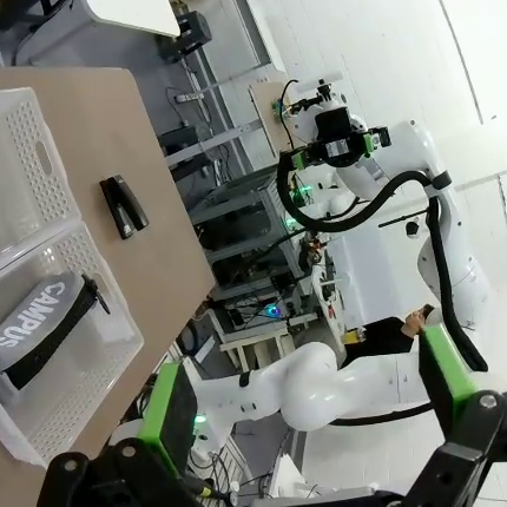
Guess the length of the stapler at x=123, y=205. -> approximately 106 millimetres
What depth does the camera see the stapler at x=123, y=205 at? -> approximately 723 millimetres
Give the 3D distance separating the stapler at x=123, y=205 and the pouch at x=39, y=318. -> approximately 298 millimetres
